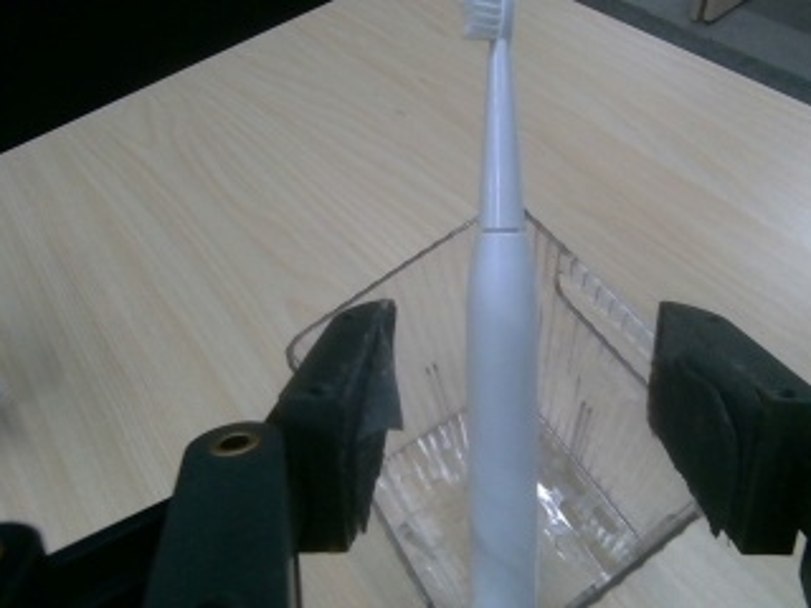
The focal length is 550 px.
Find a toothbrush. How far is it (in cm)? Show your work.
Pixel: (503, 297)
Endpoints: (466, 304), (535, 303)
Size in the image = √((535 - 466)² + (304 - 303)²) = 69 px
Real size ≈ 2.2 cm
Distance from the camera = focal length · real size / size in the image = 550 · 2.2 / 69 = 17.5 cm
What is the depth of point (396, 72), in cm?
44.0
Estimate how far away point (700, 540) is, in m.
0.230
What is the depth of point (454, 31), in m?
0.469
